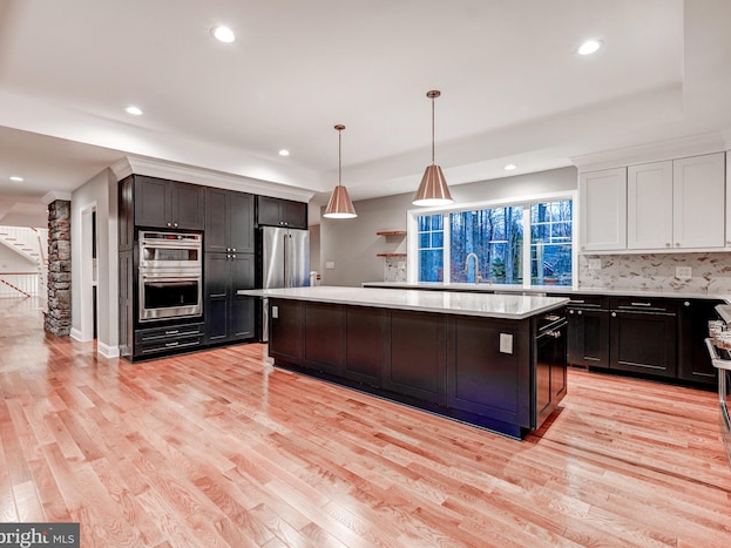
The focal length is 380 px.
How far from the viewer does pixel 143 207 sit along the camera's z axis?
177 inches

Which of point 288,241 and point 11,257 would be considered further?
point 11,257

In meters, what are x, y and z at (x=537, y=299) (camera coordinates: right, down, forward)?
(1.34, 0.20, 3.00)

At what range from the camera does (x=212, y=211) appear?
5.14 metres

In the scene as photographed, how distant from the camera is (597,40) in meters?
2.52

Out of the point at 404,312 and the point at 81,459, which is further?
the point at 404,312

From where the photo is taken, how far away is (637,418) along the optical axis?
9.45 ft

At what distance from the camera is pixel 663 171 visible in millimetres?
3821

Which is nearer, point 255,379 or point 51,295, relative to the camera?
point 255,379

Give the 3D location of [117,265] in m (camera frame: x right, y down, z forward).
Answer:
(-3.13, -0.10, 4.84)

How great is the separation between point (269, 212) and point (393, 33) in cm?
377

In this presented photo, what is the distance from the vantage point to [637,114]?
11.0 feet

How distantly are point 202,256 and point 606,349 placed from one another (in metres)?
4.85

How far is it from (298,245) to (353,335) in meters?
2.97

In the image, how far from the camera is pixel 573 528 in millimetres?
1677

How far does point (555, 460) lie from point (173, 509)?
2.07 m

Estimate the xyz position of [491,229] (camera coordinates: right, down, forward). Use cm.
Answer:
(182, -65, 556)

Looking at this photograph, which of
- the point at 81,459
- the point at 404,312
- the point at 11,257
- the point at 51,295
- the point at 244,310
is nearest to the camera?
the point at 81,459

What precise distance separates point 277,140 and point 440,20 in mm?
2722

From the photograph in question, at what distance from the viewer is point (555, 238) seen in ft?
16.2

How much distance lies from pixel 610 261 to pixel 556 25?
2978mm

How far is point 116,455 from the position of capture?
230cm

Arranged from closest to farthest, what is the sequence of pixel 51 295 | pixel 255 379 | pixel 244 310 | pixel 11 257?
pixel 255 379 → pixel 244 310 → pixel 51 295 → pixel 11 257
